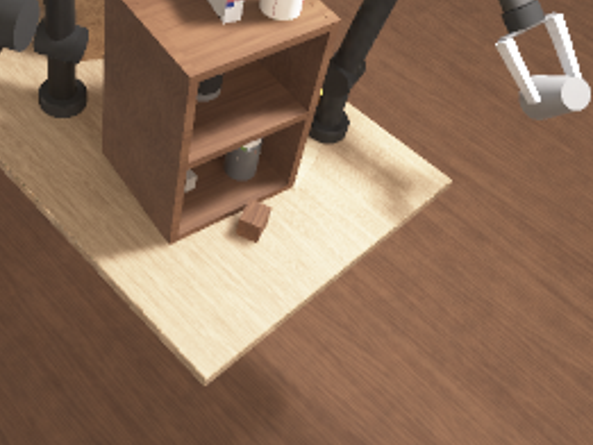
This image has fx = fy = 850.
What is the true 3D distance from pixel 223,178 to pixel 194,198?
[A] 0.08m
[B] 0.19m
[C] 0.12m
[A] 0.08m
What is the true 3D distance from pixel 198,334 to pixel 148,105?
[A] 0.39m
[B] 0.60m
[A] 0.39m
What is the true 3D distance from pixel 194,137 to pixel 285,148?
[A] 0.40m
[B] 0.24m
[C] 0.65m
[B] 0.24m
Depth reading at pixel 194,137?
[A] 1.40m
[B] 0.68m
[C] 0.97m
[A] 1.40m
What is the depth value of pixel 148,105?
[A] 2.43m
[B] 1.35m
[B] 1.35m
